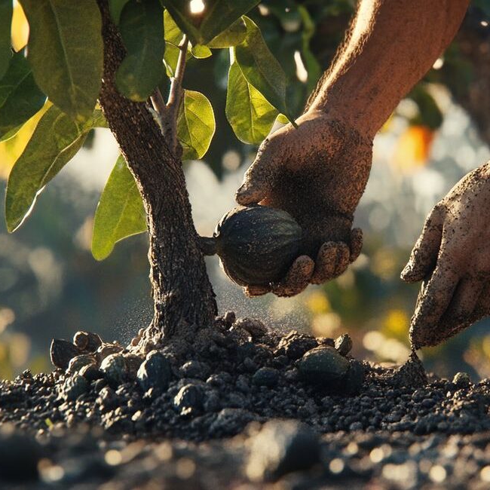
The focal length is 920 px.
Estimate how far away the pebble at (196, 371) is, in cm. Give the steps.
Edges: (178, 368), (210, 372)
Actual span ≈ 7.1 cm
Span in the image = sqrt((210 - 178)^2 + (372 - 368)^2) = 32 px
Distance = focal length * actual span / span in the image = 920 * 7.1 / 32 = 204.1 cm
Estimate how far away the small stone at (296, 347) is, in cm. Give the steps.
Edges: (275, 357), (308, 335)
Actual span ≈ 10.3 cm
Span in the image = sqrt((308 - 275)^2 + (357 - 335)^2) = 40 px
Distance = focal length * actual span / span in the image = 920 * 10.3 / 40 = 236.9 cm
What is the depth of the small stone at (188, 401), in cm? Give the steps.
Edges: (188, 384), (188, 416)
Actual span ≈ 6.6 cm
Span in the image = 416 - 384 = 32 px
Distance = focal length * actual span / span in the image = 920 * 6.6 / 32 = 189.8 cm
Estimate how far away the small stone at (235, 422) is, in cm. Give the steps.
Edges: (212, 421), (254, 421)
Actual span ≈ 8.1 cm
Span in the image = 254 - 212 = 42 px
Distance = focal length * actual span / span in the image = 920 * 8.1 / 42 = 177.4 cm
